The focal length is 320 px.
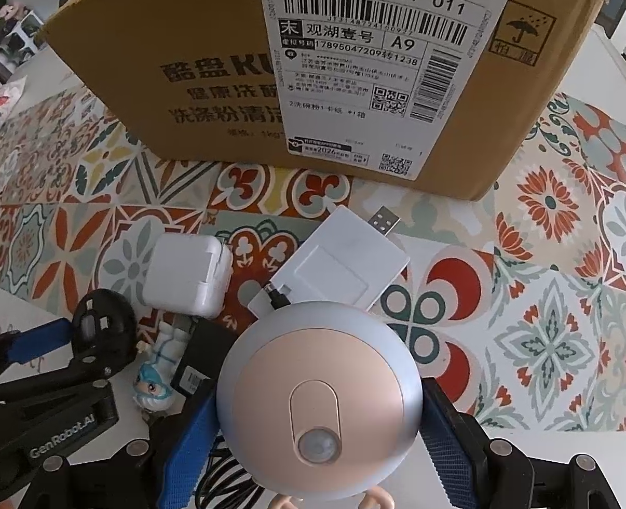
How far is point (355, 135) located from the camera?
149 mm

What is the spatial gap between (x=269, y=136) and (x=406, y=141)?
74 millimetres

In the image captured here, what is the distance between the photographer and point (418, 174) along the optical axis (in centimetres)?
16.6

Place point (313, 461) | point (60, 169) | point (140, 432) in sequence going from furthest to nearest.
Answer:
point (60, 169) > point (140, 432) > point (313, 461)

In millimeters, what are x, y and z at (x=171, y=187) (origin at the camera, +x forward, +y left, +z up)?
(215, 103, 51)

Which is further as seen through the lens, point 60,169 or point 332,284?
point 60,169

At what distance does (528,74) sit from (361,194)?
12.4 cm

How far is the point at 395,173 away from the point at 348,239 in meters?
0.048

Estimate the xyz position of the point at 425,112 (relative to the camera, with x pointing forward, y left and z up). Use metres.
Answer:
(0.119, -0.046, 0.061)

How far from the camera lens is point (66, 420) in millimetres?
78

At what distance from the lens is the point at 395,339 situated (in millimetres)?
93

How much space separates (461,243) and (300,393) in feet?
0.452

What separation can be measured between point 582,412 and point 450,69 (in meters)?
0.204

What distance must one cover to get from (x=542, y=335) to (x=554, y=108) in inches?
7.99

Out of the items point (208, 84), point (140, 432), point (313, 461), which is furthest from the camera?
point (140, 432)

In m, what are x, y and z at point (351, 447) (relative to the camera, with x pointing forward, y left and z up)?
(0.075, -0.010, -0.052)

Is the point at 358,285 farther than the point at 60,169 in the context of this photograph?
No

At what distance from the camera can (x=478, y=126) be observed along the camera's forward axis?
115 mm

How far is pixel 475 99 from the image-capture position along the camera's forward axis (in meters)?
0.102

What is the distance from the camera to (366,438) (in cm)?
7.6

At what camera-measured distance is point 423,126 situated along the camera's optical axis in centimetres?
12.8

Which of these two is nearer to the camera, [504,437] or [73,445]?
[73,445]

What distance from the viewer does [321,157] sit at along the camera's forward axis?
178mm
